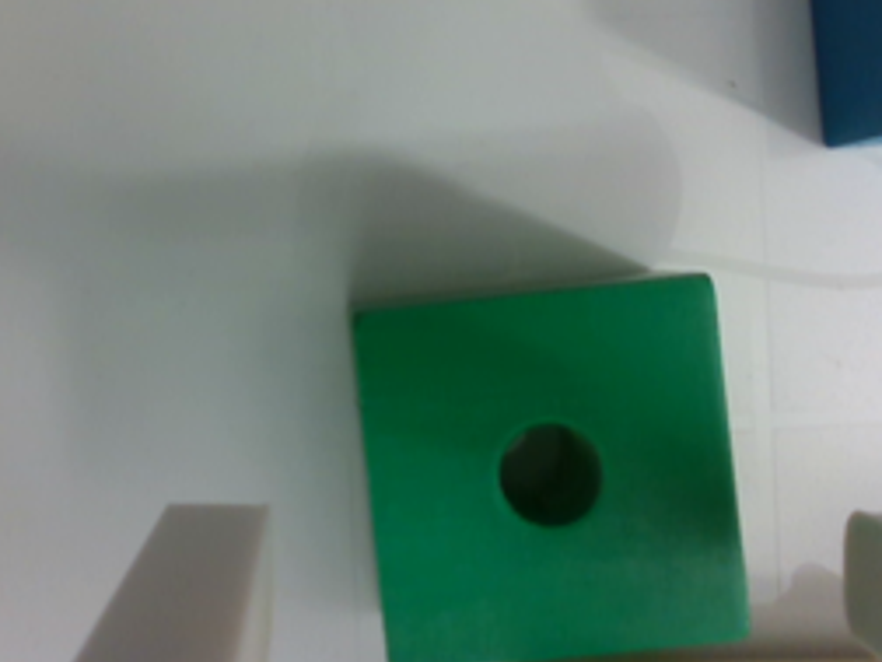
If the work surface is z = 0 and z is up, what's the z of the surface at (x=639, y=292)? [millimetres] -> Around 30 mm.
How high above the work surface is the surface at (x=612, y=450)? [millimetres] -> Around 30 mm.
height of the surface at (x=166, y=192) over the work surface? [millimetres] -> Around 0 mm.
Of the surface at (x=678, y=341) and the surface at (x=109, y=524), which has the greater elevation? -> The surface at (x=678, y=341).
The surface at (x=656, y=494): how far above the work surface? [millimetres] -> Around 30 mm.
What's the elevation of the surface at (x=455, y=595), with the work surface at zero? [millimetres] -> Around 29 mm.
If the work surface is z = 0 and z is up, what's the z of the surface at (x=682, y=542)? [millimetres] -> Around 30 mm.
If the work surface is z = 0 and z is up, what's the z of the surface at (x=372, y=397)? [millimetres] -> Around 30 mm.
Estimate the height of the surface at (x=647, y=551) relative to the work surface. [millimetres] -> Around 30 mm.
